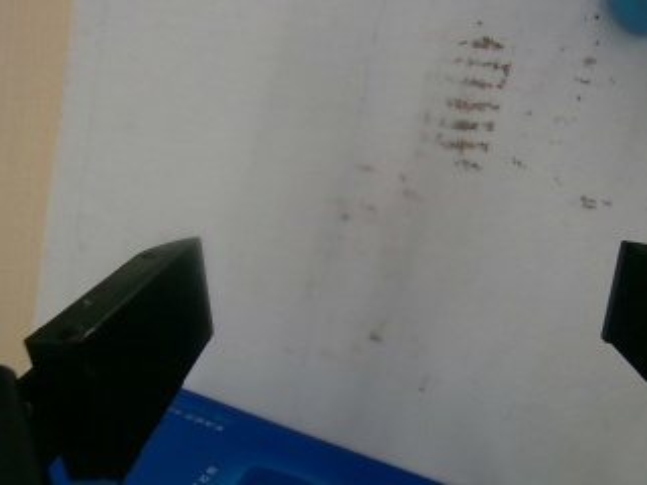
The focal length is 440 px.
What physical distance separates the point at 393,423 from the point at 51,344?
241 mm

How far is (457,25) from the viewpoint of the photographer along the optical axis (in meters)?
0.235

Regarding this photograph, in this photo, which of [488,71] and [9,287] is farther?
[9,287]

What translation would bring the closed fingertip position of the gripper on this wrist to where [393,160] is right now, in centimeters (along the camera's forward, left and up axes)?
(14.1, -2.1, 5.4)

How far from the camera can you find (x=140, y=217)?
302 millimetres

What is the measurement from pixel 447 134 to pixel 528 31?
68 millimetres

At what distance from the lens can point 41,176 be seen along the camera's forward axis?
0.337m

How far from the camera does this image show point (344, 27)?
25.2 cm

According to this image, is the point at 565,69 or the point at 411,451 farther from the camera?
the point at 411,451

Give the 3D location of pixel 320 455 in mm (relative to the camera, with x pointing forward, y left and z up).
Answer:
(267, 1, -130)

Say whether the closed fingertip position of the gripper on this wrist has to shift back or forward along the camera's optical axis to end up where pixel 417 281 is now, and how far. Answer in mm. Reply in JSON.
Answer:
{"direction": "forward", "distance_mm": 144}

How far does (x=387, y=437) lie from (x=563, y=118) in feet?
0.702

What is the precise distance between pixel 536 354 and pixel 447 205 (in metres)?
0.100

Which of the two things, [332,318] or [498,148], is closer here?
[498,148]

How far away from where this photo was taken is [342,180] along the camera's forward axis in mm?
262

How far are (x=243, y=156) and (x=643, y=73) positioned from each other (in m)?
0.228

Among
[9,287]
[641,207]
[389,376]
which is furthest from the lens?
[9,287]

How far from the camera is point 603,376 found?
232 mm

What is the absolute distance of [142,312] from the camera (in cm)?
7.6

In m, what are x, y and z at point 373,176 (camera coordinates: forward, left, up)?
(0.257, -0.030, 0.039)

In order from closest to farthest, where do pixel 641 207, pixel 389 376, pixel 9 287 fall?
1. pixel 641 207
2. pixel 389 376
3. pixel 9 287

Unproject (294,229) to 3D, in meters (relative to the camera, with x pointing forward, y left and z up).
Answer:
(0.273, 0.017, 0.008)

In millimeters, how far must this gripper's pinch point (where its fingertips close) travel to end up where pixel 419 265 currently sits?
148

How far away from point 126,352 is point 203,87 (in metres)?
0.242

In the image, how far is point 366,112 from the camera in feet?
0.832

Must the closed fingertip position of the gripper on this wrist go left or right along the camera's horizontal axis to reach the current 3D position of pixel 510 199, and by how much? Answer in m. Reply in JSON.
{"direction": "right", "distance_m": 0.085}

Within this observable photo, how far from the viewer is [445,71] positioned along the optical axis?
0.239 m
